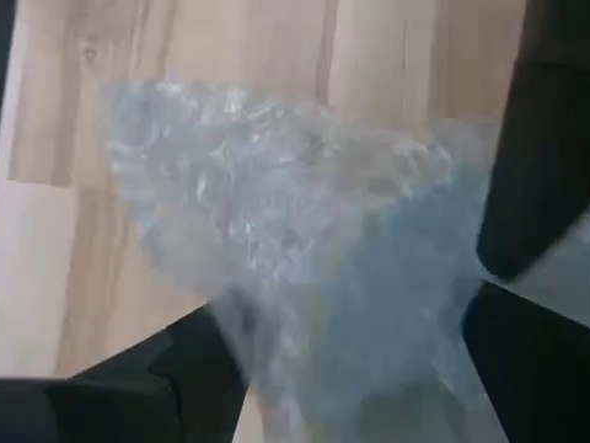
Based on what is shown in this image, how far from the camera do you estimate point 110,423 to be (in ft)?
0.145

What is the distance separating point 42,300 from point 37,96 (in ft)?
0.299

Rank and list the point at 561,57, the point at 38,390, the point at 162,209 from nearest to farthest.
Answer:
the point at 38,390
the point at 561,57
the point at 162,209

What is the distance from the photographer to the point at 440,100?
0.196m

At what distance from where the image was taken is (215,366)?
73 mm

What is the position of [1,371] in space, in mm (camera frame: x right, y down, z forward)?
(-128, 66, 184)

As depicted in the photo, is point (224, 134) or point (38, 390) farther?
point (224, 134)

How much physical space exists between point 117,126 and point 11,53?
0.182 ft

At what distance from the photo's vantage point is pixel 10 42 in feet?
0.614

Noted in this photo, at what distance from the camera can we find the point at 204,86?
190 mm

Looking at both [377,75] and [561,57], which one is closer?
[561,57]

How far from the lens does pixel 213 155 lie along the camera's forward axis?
181 millimetres

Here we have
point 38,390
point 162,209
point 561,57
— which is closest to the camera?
point 38,390

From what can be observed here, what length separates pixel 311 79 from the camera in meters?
0.193

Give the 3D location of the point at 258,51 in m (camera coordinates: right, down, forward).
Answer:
(-0.017, -0.081, 0.192)

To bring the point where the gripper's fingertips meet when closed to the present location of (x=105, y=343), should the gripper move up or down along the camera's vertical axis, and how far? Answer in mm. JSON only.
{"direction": "down", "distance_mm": 36}

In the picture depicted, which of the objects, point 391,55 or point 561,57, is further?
point 391,55

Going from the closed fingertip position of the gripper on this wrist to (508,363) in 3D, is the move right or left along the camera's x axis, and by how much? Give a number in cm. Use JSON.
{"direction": "right", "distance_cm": 2.6}

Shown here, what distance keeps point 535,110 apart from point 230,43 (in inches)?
6.20

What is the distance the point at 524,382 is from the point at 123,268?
166mm

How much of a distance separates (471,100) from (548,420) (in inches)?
6.57

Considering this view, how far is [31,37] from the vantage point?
18.8 cm

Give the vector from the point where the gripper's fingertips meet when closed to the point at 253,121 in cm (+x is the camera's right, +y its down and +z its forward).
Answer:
(-3.7, -6.5, 7.9)

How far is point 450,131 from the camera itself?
0.195m

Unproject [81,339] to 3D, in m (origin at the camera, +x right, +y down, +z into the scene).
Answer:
(-0.095, 0.053, 0.186)

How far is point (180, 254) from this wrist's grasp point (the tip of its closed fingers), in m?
0.103

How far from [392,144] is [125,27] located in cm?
13.5
